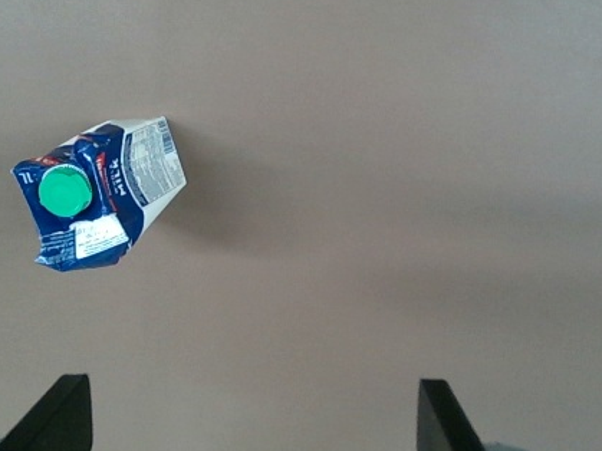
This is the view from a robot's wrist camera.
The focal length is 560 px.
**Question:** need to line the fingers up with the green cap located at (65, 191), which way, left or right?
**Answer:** left

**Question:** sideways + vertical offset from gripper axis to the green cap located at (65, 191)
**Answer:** left by 135 millimeters, up by 36 millimeters

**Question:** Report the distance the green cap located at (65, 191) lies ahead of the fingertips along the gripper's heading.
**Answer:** 197 millimeters

